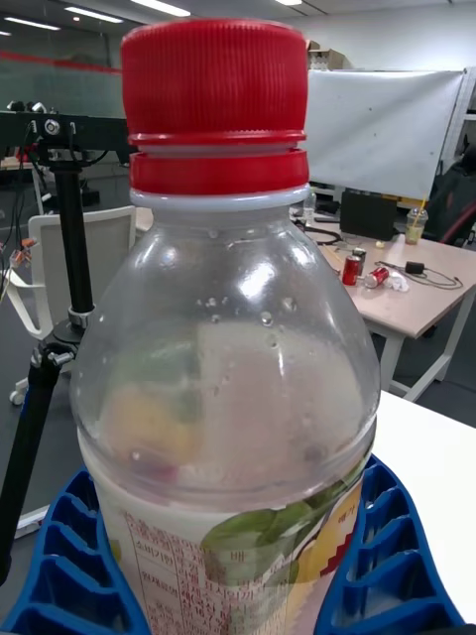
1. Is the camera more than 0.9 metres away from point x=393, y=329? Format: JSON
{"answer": true}
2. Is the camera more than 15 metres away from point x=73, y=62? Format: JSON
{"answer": false}
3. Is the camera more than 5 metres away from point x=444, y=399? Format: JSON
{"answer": false}
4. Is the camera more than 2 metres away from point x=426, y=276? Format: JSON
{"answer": false}
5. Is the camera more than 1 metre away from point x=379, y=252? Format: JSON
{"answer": true}
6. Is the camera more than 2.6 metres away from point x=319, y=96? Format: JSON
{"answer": true}
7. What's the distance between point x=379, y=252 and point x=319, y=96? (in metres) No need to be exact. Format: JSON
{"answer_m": 4.9}
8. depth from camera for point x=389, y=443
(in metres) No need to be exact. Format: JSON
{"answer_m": 0.6}
